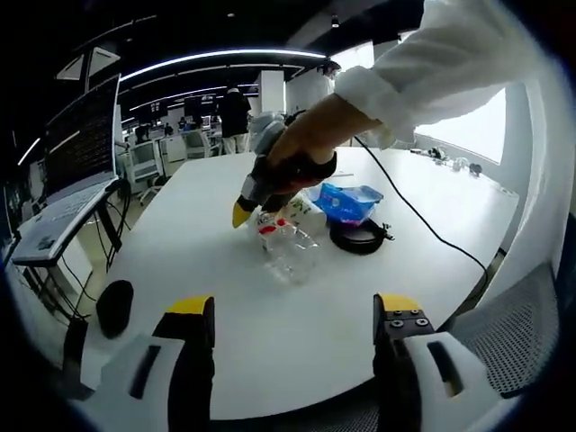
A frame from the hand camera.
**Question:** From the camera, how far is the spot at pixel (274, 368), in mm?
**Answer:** Roughly 146 millimeters.

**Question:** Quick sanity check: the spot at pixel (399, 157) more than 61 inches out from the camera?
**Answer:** no

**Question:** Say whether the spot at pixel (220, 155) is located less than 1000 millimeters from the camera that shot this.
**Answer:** no

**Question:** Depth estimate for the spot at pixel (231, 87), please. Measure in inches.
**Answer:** It's 89.7 inches away.

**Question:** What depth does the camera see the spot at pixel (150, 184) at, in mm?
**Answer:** Approximately 2419 millimeters.

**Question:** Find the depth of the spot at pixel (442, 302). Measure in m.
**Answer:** Estimated at 0.193 meters.

